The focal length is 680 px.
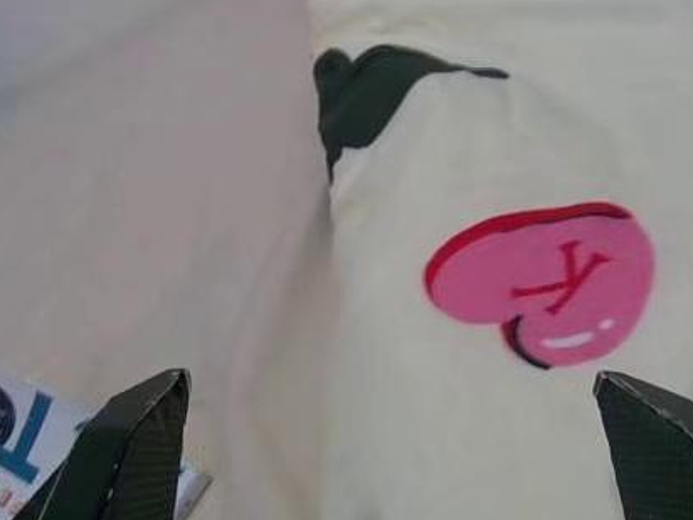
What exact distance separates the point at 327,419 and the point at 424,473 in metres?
0.044

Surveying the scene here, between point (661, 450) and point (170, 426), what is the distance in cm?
6.9

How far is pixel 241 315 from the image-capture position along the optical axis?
0.310 meters

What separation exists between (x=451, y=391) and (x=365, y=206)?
0.345ft

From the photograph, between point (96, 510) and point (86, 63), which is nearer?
point (96, 510)

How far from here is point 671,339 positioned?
0.159 meters

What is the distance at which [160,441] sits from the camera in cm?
9.3

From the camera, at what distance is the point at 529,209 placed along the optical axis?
21.3cm

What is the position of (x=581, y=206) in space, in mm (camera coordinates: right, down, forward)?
(69, -16, 203)

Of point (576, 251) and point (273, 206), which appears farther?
point (273, 206)

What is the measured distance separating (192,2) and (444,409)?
809 mm

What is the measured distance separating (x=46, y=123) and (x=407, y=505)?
72.5cm

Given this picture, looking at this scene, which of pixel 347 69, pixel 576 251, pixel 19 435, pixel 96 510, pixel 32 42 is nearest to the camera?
pixel 96 510

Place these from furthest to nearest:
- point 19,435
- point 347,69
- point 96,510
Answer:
point 347,69 → point 19,435 → point 96,510

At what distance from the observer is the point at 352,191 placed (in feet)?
0.954

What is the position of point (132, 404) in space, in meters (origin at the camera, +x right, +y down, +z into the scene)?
(-0.029, 0.020, 0.092)

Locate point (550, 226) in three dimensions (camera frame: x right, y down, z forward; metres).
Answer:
(0.061, -0.010, 0.204)

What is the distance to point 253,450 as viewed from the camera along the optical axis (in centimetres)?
24.4

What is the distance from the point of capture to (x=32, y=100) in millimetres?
863

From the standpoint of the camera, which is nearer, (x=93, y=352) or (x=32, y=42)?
(x=93, y=352)

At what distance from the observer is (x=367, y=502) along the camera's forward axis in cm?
17.4

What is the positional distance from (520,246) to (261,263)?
16.1cm

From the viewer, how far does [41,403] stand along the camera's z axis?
11.35 inches
